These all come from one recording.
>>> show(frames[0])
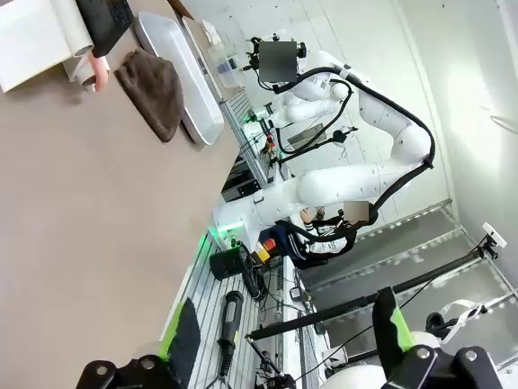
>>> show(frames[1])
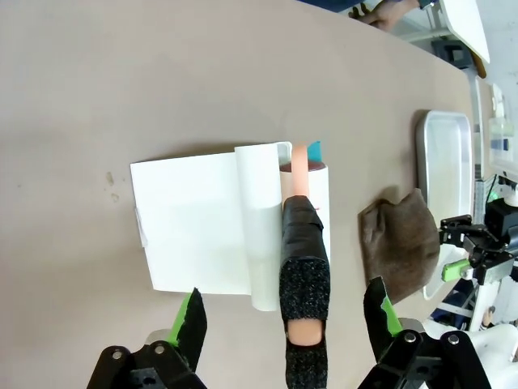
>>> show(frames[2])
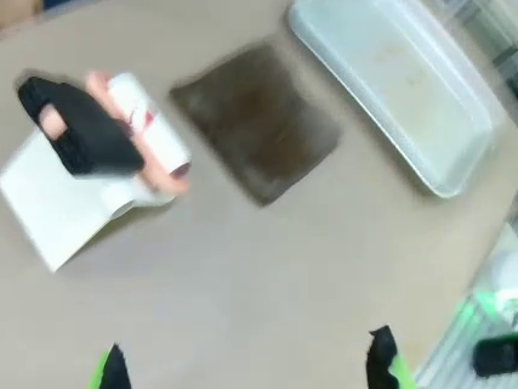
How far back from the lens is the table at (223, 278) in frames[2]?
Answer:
around 0.43m
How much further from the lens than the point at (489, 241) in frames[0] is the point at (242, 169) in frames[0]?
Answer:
around 1.70m
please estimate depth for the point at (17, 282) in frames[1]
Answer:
around 0.16m
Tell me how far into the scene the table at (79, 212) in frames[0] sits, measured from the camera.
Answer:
around 0.32m
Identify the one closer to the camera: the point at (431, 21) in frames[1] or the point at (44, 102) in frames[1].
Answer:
the point at (44, 102) in frames[1]
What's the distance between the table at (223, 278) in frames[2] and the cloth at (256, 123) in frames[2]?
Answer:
around 0.19m
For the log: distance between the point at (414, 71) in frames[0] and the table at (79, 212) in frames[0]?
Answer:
around 3.80m
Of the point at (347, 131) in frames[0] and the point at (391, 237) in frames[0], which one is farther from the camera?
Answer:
the point at (391, 237) in frames[0]
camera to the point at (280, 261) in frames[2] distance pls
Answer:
around 0.46m
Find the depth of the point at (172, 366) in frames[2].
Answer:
around 0.37m
